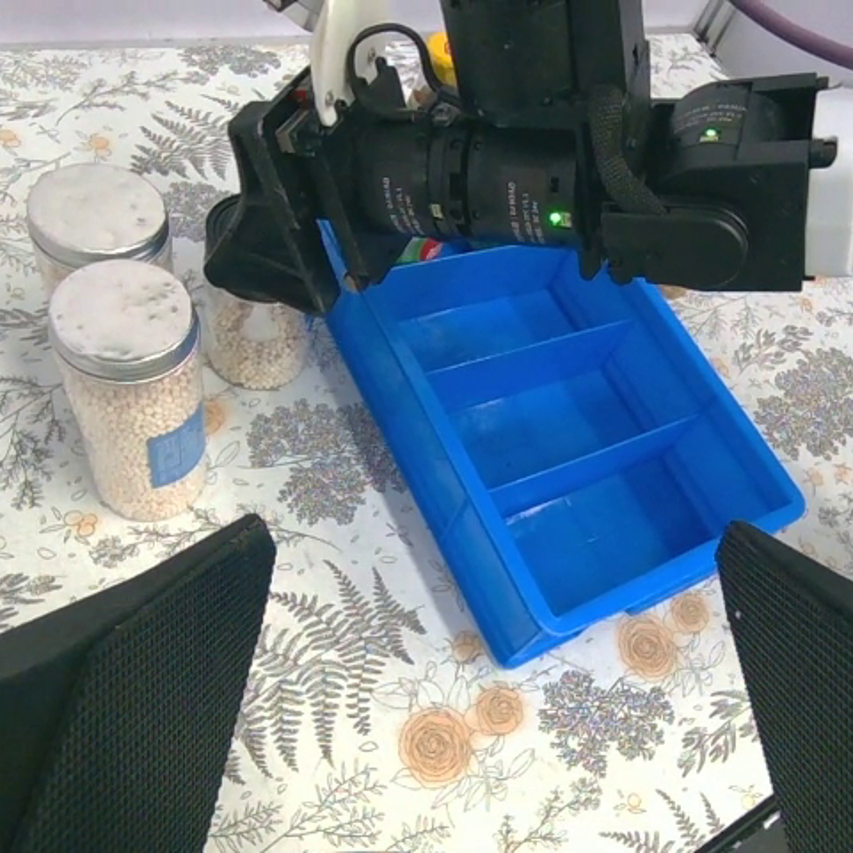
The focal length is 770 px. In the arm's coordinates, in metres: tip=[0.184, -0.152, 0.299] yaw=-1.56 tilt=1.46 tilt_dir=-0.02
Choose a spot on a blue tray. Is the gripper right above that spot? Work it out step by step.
Blue tray: pixel (585, 461)
Spot straight below the gripper: (337, 776)
Error right in the image ~ 0.122 m
Error up in the image ~ 0.177 m
Image right, in the arm's axes = (cos(yaw), sin(yaw)) = (cos(-1.56), sin(-1.56)) = (0.011, -1.000)
Image up, in the arm's axes = (-sin(yaw), cos(yaw)) = (1.000, 0.011)
Move = error right * image right + error up * image up = 0.122 * (0.011, -1.000) + 0.177 * (1.000, 0.011) = (0.178, -0.120) m
New position = tip + move = (0.184, -0.152) + (0.178, -0.120) = (0.362, -0.272) m
Distance to move = sqrt(0.178**2 + (-0.120)**2) = 0.215 m
Lined up (within 0.02 m)? 0.215 >= 0.02, so no
